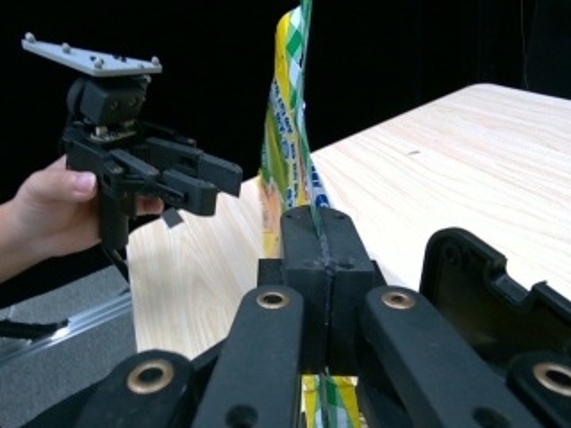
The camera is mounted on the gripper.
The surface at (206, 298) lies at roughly 0.374 m from the camera.
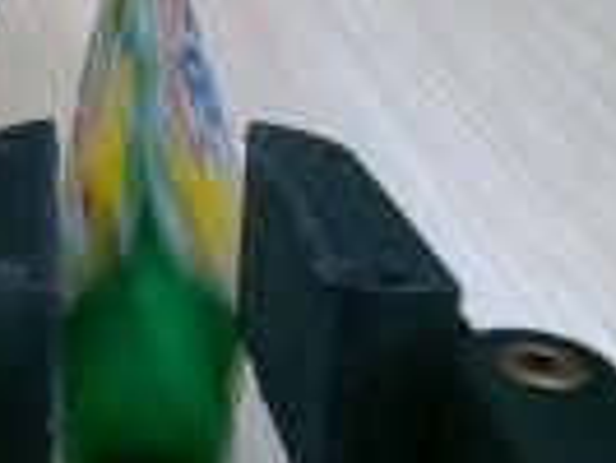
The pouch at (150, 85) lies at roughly 0.100 m from the camera.
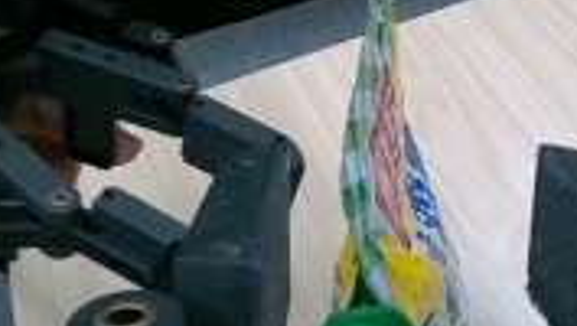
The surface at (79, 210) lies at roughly 0.182 m from the camera.
